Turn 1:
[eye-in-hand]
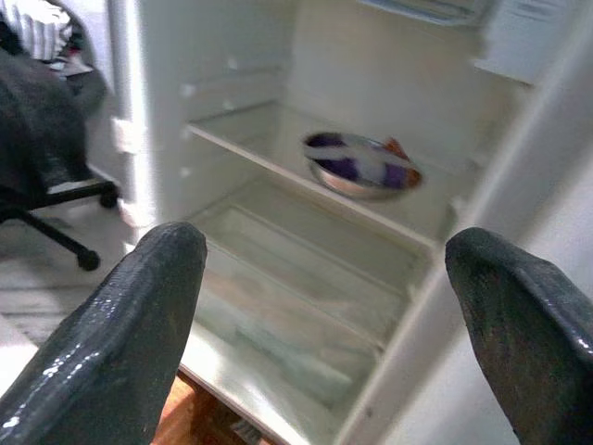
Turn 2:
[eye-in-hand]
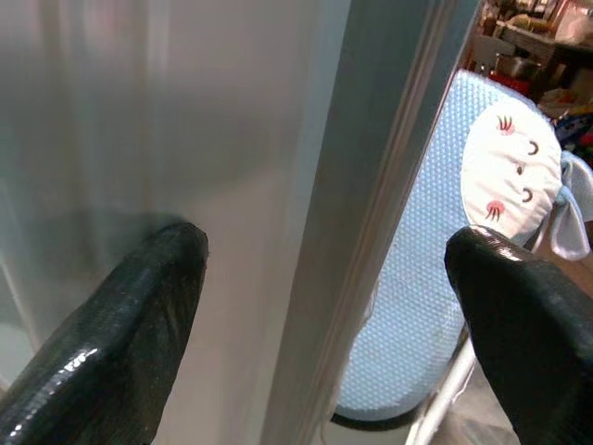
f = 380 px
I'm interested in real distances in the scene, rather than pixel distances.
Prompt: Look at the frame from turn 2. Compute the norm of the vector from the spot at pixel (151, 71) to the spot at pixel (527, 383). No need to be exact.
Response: Straight line: 0.10 m.

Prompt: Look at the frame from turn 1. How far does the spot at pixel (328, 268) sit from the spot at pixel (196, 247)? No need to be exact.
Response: 0.54 m

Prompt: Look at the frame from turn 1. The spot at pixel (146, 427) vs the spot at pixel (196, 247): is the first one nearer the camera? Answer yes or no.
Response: Yes.

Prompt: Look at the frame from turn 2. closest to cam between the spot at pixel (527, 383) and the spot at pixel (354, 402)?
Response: I'd say the spot at pixel (527, 383).

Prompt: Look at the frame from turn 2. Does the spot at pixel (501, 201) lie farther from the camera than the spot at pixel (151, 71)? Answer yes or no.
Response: Yes.

